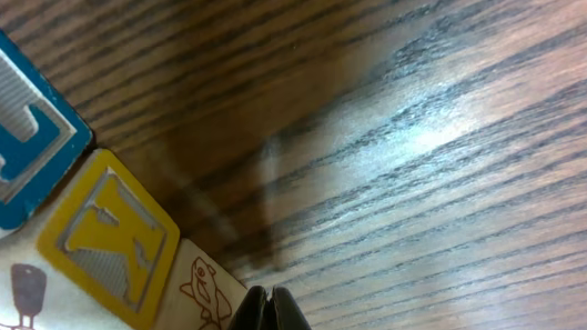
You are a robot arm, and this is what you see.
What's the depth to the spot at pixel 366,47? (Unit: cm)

6.6

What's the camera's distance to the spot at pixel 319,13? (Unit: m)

0.063

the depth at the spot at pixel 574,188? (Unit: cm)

8.5

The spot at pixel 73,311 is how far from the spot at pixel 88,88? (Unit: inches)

1.7

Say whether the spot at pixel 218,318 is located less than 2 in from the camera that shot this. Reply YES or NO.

NO

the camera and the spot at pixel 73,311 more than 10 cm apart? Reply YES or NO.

NO

